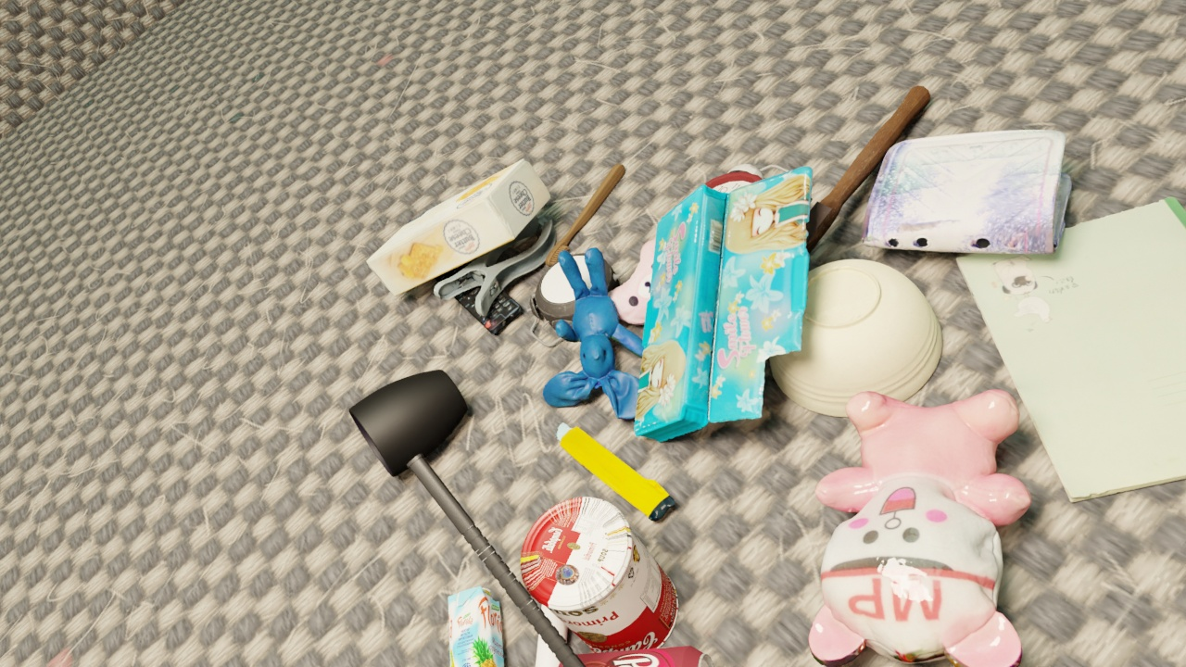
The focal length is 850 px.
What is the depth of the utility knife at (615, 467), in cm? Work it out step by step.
Opposite edges: (557, 426), (669, 513)
True size parallel to the image plane ≈ 13.0 cm
Size in the image = √((669 − 557)² + (513 − 426)²) = 142 px
Depth = focal length × true size / size in the image = 850 × 13.0 / 142 = 77.8 cm
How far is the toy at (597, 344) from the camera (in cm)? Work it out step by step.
Opposite edges: (593, 248), (574, 406)
True size parallel to the image plane ≈ 15.7 cm
Size in the image = √((593 − 574)² + (406 − 248)²) = 159 px
Depth = focal length × true size / size in the image = 850 × 15.7 / 159 = 83.9 cm
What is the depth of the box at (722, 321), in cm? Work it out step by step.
Opposite edges: (710, 187), (680, 436)
True size parallel to the image plane ≈ 22.0 cm
Size in the image = √((710 − 680)² + (436 − 187)²) = 251 px
Depth = focal length × true size / size in the image = 850 × 22.0 / 251 = 74.5 cm
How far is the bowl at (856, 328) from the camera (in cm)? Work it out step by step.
Opposite edges: (769, 359), (940, 359)
True size parallel to the image plane ≈ 14.8 cm
Size in the image = 940 − 769 = 171 px
Depth = focal length × true size / size in the image = 850 × 14.8 / 171 = 73.6 cm
